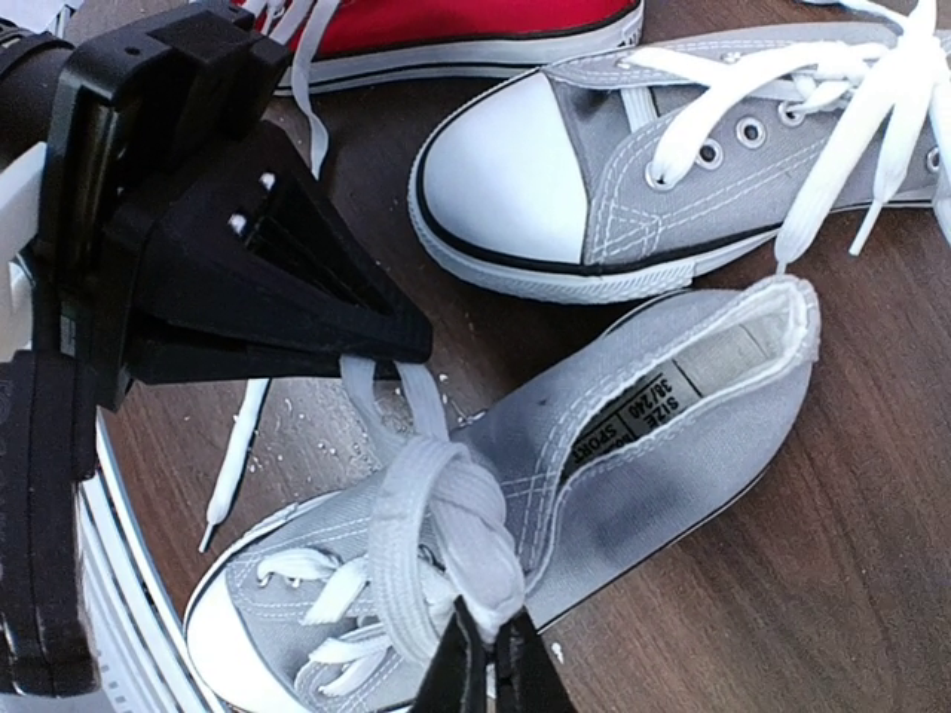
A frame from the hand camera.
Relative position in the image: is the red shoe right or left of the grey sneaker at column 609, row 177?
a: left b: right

a: left

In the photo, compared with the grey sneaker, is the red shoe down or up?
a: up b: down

a: up

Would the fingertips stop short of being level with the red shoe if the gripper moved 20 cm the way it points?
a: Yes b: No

b: No

